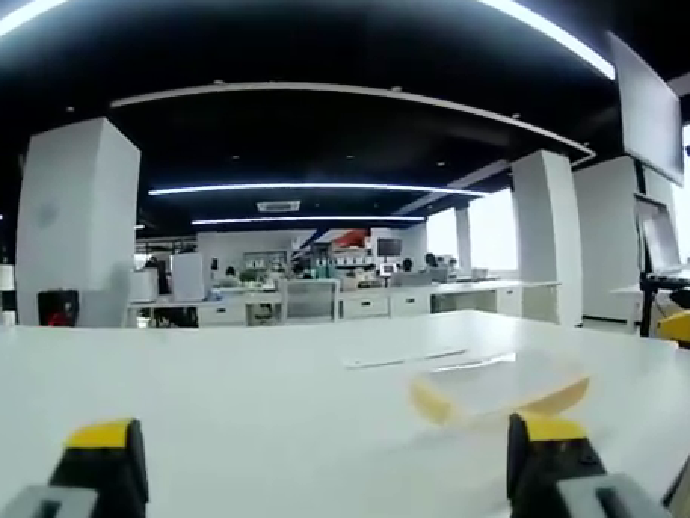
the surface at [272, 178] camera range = 5.06 metres
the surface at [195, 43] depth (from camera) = 1.91 metres
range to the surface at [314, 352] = 0.75 metres
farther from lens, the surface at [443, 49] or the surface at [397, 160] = The surface at [397, 160]
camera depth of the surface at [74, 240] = 2.06 metres
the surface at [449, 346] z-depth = 0.75 metres
